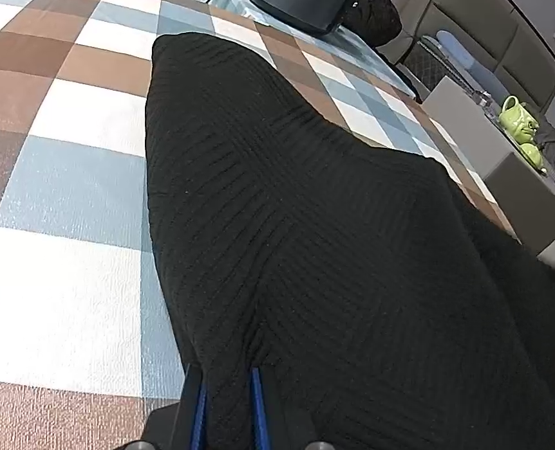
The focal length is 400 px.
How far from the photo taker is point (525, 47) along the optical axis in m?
2.94

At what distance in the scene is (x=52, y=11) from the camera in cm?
33.3

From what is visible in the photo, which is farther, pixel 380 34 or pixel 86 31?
pixel 380 34

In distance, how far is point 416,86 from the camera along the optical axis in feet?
8.71

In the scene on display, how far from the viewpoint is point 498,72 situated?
3101 mm

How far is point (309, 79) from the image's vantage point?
52.6 cm

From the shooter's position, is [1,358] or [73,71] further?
[73,71]

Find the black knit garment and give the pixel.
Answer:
(307,229)

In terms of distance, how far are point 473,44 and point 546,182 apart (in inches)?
100.65

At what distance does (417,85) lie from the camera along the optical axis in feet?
8.78

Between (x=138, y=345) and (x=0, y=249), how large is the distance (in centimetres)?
7.8

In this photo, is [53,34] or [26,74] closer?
[26,74]

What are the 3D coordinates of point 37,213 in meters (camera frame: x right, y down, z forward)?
(-0.118, -0.009, 0.173)

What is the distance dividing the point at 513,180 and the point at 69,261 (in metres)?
1.07

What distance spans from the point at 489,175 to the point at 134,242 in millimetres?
974

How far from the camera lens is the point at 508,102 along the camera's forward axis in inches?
45.96

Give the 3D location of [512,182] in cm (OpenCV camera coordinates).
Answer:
(63.6, -13.1, 93.9)

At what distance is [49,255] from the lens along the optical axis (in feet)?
0.53
